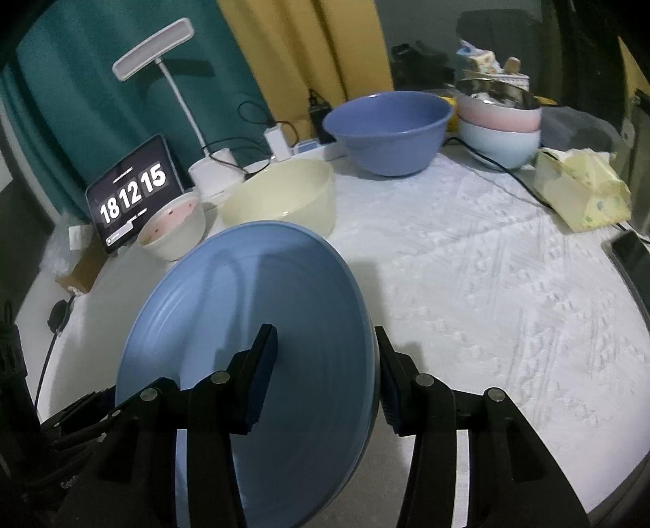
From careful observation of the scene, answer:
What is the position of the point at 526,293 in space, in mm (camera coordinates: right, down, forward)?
(158, 23, 145)

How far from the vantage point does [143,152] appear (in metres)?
0.387

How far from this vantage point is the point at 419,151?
0.791ft

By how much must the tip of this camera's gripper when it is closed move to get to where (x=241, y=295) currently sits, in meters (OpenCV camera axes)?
(-0.054, -0.016, 0.030)

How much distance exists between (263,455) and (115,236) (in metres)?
0.553

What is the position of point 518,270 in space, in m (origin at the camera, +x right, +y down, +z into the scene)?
(0.163, 0.005, 0.160)

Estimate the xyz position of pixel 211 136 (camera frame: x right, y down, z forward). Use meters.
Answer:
(-0.223, -0.256, 0.419)

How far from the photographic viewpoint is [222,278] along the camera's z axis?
172 mm

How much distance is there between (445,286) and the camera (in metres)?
0.178

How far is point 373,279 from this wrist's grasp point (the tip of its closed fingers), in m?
0.091

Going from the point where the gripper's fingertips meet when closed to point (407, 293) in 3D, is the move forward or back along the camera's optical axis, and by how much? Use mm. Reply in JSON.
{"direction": "forward", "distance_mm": 57}

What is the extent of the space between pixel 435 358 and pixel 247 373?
0.403 feet

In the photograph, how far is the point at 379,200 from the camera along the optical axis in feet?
0.917

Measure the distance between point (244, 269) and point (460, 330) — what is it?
0.156 metres

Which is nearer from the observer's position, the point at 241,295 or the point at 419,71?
the point at 241,295

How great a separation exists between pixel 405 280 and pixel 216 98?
48.1 centimetres

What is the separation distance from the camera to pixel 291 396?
107mm

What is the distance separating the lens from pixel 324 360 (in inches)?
4.27

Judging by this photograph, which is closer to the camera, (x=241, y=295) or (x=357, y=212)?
(x=241, y=295)

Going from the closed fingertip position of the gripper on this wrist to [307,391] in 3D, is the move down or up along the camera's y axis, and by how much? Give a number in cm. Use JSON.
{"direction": "down", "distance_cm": 2.2}

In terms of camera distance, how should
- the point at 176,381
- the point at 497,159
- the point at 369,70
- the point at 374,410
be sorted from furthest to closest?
the point at 369,70 > the point at 497,159 > the point at 176,381 > the point at 374,410

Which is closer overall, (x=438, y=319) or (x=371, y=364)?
(x=371, y=364)

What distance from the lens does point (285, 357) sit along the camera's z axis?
0.401 feet

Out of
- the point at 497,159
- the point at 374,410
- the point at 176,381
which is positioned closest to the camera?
the point at 374,410

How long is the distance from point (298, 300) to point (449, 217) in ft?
0.595

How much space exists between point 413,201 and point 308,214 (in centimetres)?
12.9

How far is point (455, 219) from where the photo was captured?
22.1 centimetres
